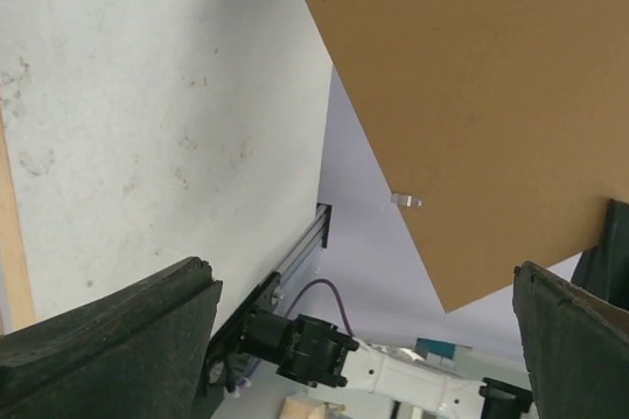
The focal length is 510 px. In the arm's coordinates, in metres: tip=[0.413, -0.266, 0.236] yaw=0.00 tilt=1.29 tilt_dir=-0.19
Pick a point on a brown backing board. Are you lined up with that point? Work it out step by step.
Brown backing board: pixel (554, 86)
Where the gripper would land if lowered vertically: left of the image
Offset right in the image ≈ 0.206 m
Offset up in the image ≈ -0.117 m
Image right, in the arm's axes = (cos(yaw), sin(yaw)) = (cos(0.00), sin(0.00)) = (1.000, 0.000)
Image up, in the arm's axes = (-sin(yaw), cos(yaw)) = (0.000, 1.000)
Move = offset right × image right + offset up × image up = 0.206 × (1.000, 0.000) + (-0.117) × (0.000, 1.000) = (0.206, -0.117) m
New position = tip + move = (0.413, -0.266) + (0.206, -0.117) = (0.619, -0.383) m
Distance to move = √(0.206² + (-0.117)²) = 0.237 m
Lined up (within 0.02 m)? 0.237 ≥ 0.02, so no
